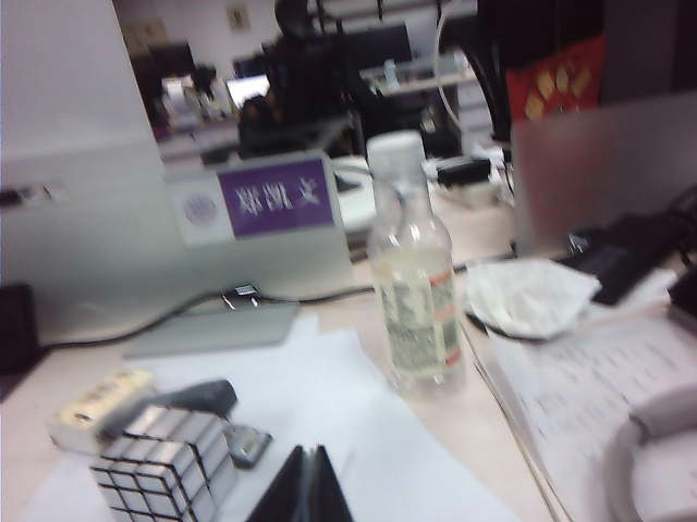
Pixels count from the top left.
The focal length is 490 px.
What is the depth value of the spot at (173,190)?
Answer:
56.7 cm
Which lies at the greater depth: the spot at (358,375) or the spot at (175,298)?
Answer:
the spot at (175,298)
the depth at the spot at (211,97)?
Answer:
367.6 cm
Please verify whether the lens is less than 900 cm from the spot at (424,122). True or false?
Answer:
true
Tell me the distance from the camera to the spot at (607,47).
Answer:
59.9 cm
